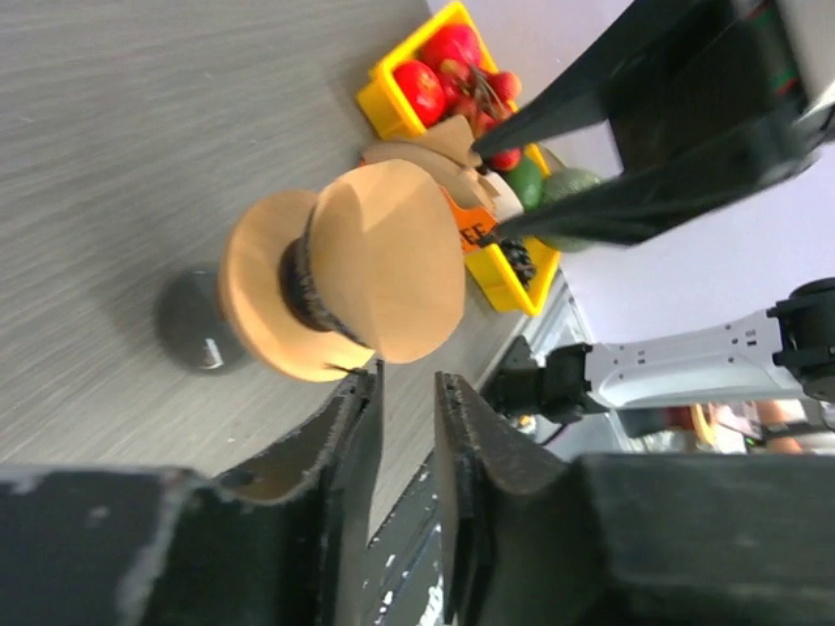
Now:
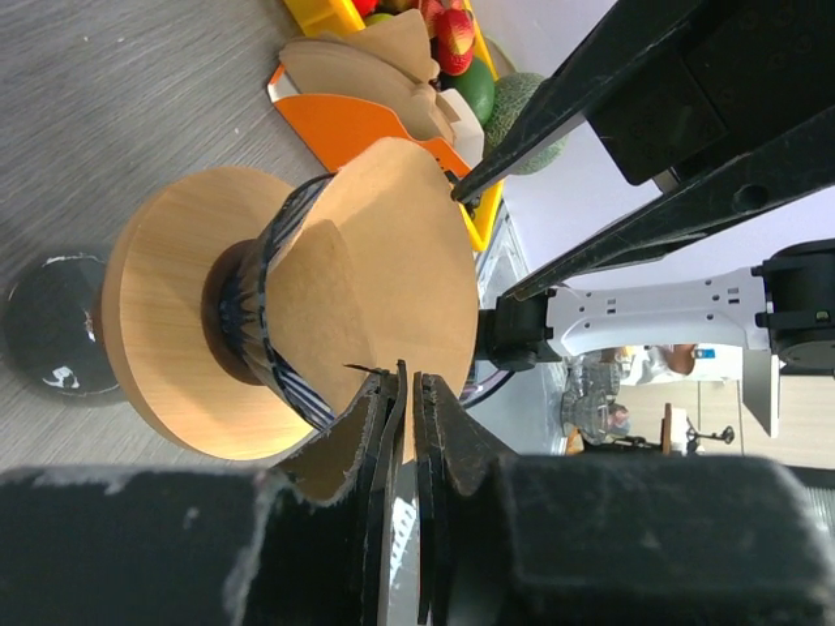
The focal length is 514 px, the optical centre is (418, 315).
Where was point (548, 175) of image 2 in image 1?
[606, 259]
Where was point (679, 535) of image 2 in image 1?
on the gripper
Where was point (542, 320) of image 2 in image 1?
[581, 374]
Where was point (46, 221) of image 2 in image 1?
[194, 247]
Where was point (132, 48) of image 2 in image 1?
[261, 146]
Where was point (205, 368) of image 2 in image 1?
[277, 306]
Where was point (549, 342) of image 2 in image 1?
[589, 394]
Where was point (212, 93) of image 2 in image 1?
[311, 177]
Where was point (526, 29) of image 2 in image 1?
[573, 135]
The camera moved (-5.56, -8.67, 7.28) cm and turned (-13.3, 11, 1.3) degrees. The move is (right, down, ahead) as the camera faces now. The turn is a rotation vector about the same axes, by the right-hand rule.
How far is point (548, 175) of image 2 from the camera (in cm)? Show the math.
Match in image 1: (606, 259)
Lens distortion: small
Without the rotation = (606, 259) rotated by (13.3, -11, -1.3) degrees = (504, 135)
Shift in x = 504 − 548 = -44 px
Pixels from centre = 504 − 418 = 86 px
Depth = (focal length × move right − pixels from centre × move ahead) / shift = (514 × (-5.56) − 86 × 7.28) / (-44) = (-2857.84 − 626.08) / (-44) = -3483.92 / (-44) = 79.2 cm
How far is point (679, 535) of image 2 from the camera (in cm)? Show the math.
Match in image 1: it moves with the camera, so can't triangulate
Depth ≈ 3.2 cm
